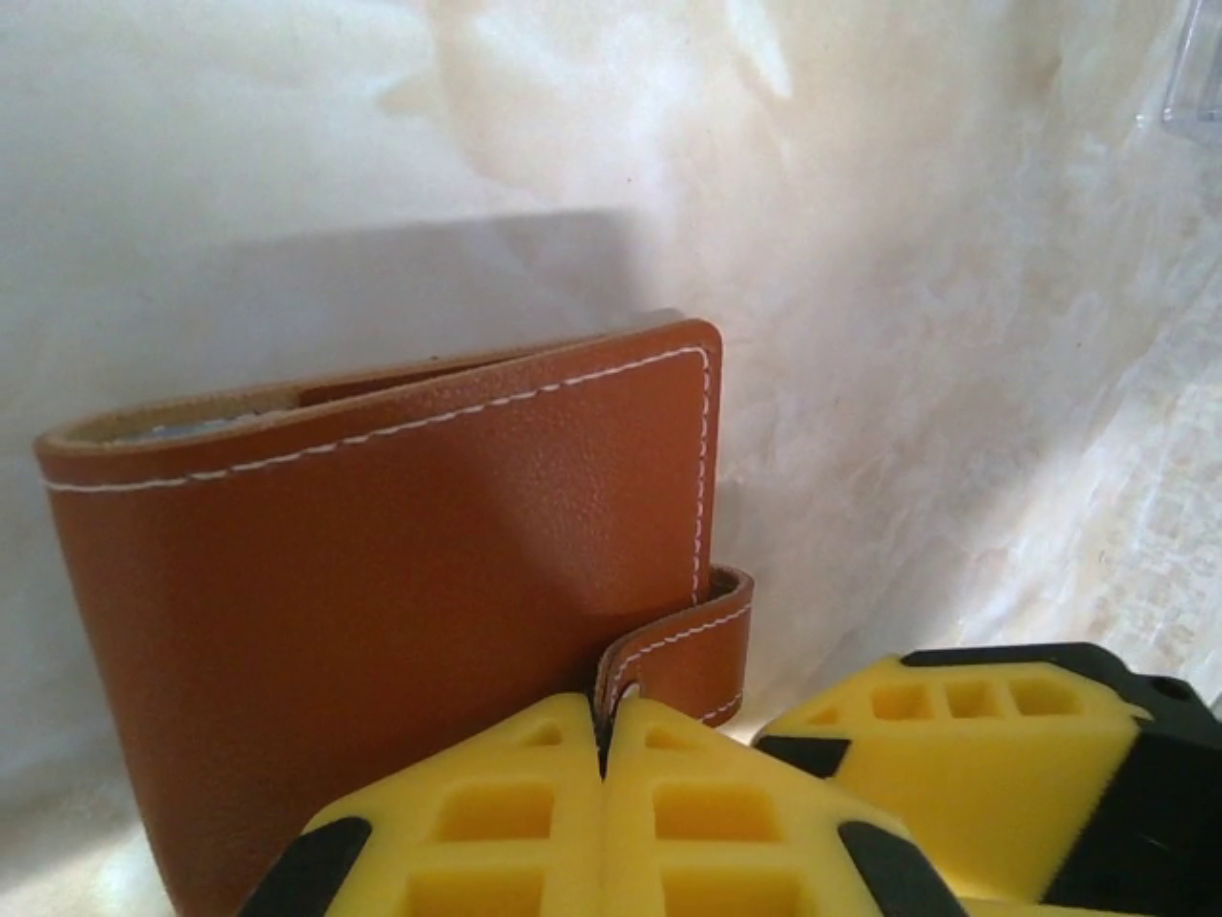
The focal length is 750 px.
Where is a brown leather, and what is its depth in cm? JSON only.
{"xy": [329, 581], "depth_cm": 7.3}
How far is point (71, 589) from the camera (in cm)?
6.9
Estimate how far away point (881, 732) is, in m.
0.129
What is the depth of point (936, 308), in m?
0.154
